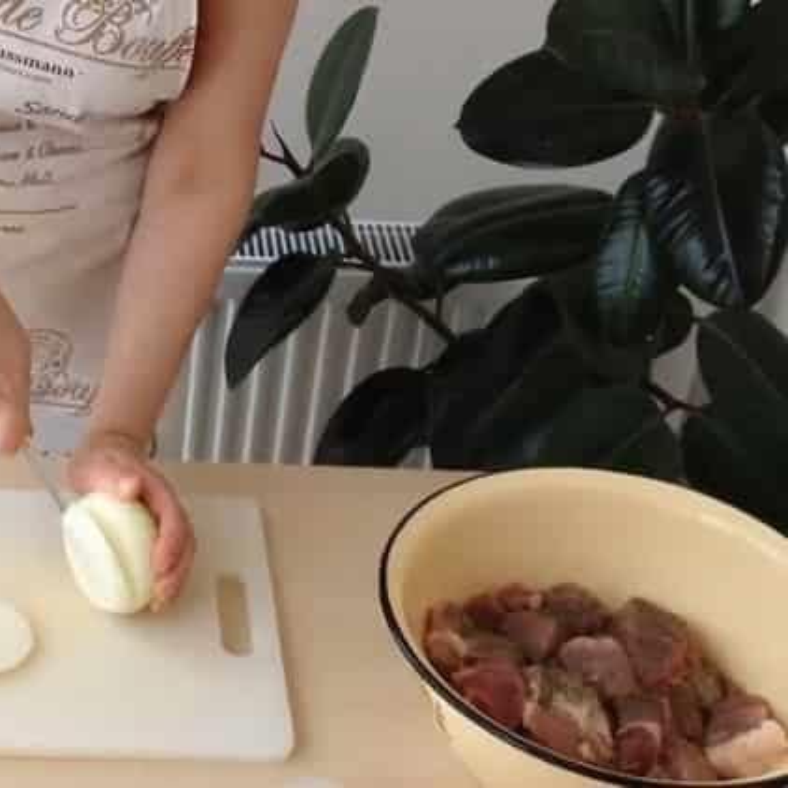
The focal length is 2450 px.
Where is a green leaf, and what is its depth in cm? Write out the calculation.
Location: (549, 116)
Opposite edges: (464, 111), (650, 122)
Size in pixels = sqrt((650 - 464)^2 + (122 - 111)^2) = 186 px
True size: about 14.9 cm
Distance = focal length * true size / size in pixels = 2450 * 14.9 / 186 = 196.3 cm
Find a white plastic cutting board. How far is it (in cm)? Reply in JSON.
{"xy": [0, 549], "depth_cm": 167.8}
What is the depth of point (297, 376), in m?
2.453
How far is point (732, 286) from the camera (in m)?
1.830
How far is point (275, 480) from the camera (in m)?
1.783
